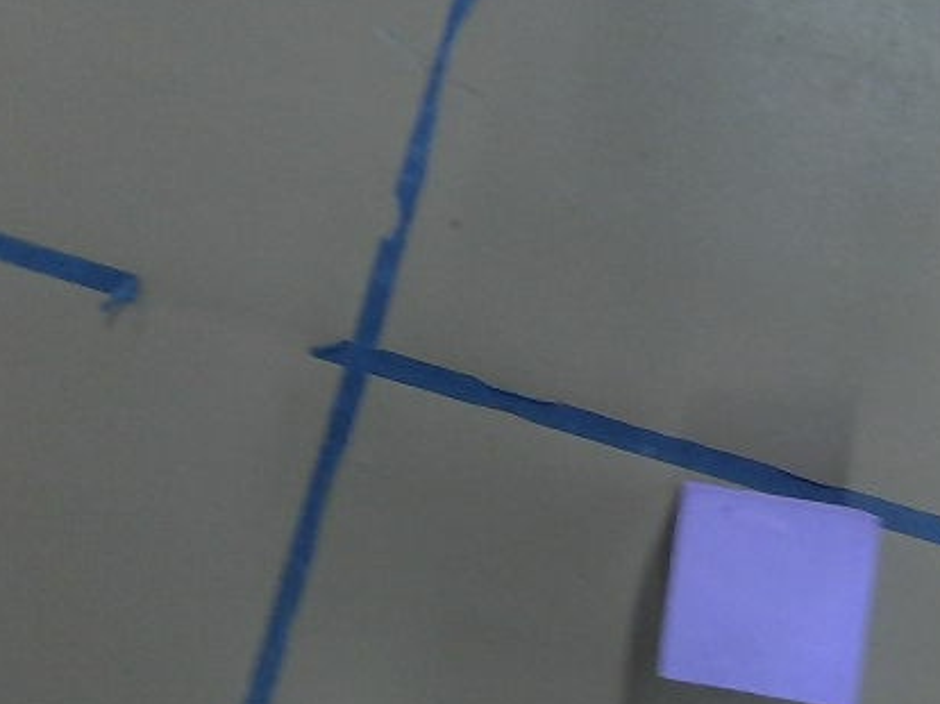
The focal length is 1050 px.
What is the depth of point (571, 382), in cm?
38.8
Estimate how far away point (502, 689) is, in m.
0.387
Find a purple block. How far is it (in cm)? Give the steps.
Location: (773, 573)
Endpoints: (671, 579), (868, 612)
Span in the image = sqrt((868 - 671)^2 + (612 - 579)^2) = 200 px
Real span: about 6.1 cm
Distance from the camera = focal length * real span / span in the image = 1050 * 6.1 / 200 = 32.0 cm
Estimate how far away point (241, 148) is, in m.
0.395
